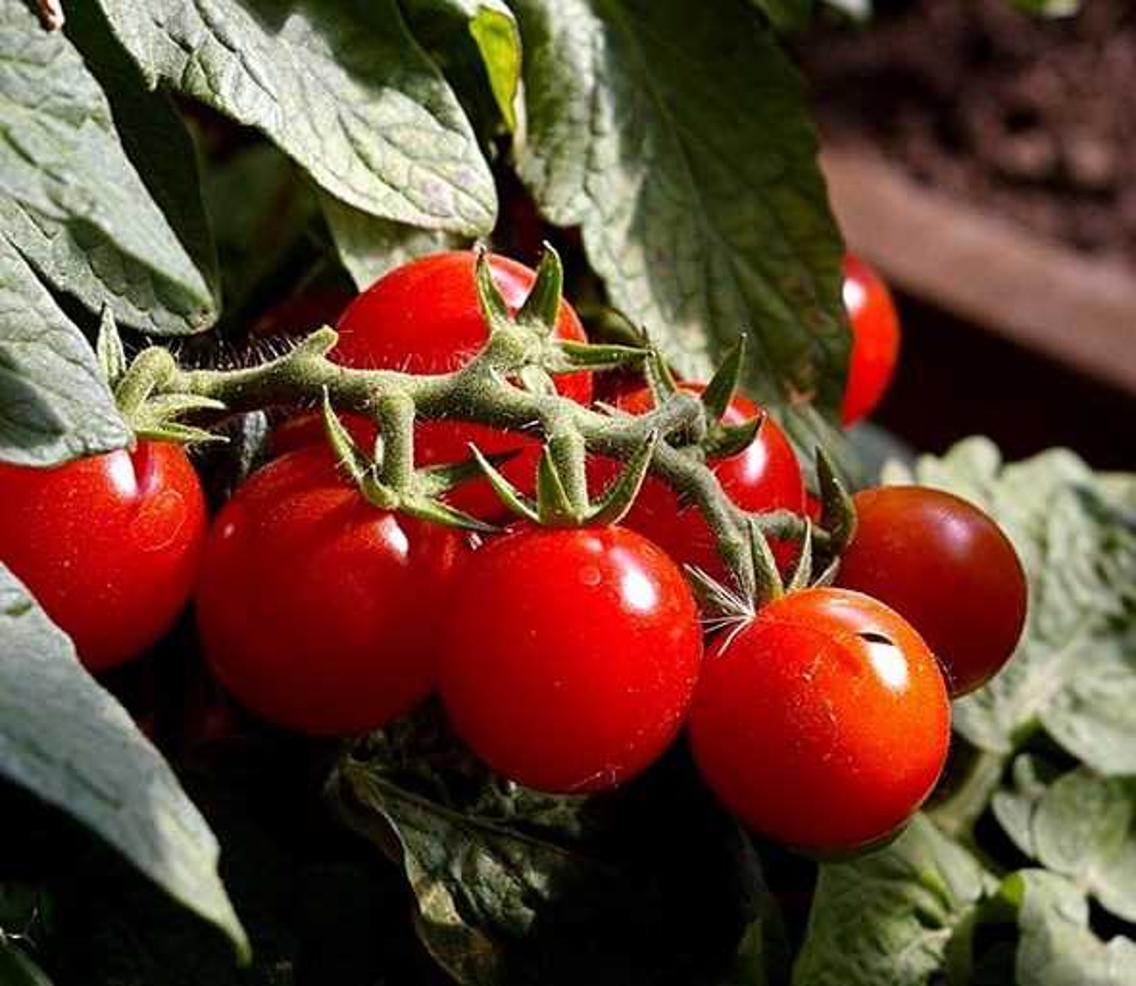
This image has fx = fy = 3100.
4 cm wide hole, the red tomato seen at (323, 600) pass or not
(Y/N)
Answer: Y
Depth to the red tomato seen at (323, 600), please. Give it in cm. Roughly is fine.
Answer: approx. 32 cm
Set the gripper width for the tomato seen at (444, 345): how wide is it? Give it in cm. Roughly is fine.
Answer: approx. 3 cm
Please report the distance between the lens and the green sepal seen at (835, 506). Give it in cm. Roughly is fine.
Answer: approx. 34 cm
